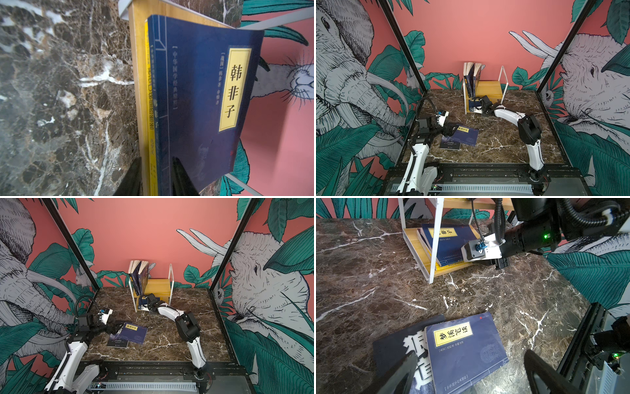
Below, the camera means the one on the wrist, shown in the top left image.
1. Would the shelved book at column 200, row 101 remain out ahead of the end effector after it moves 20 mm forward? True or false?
True
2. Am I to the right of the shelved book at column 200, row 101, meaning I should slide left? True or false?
False
